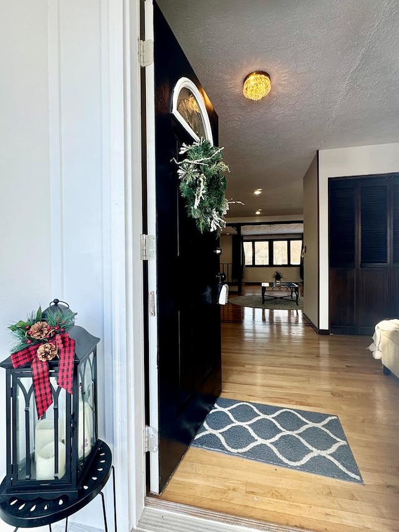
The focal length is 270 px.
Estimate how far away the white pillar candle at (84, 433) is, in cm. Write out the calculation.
Endpoints: (85, 402), (84, 457)
Real size ≈ 17.7 cm
Apparent size = √((85 − 84)² + (457 − 402)²) = 55 px
Distance from the camera = focal length × real size / apparent size = 270 × 17.7 / 55 = 86.9 cm
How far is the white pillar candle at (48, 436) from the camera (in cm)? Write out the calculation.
Endpoints: (38, 421), (38, 451)
Real size ≈ 9.2 cm
Apparent size = 451 − 421 = 30 px
Distance from the camera = focal length × real size / apparent size = 270 × 9.2 / 30 = 82.8 cm
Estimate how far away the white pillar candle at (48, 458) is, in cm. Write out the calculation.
Endpoints: (50, 442), (50, 480)
Real size ≈ 11.1 cm
Apparent size = 480 − 442 = 38 px
Distance from the camera = focal length × real size / apparent size = 270 × 11.1 / 38 = 78.9 cm
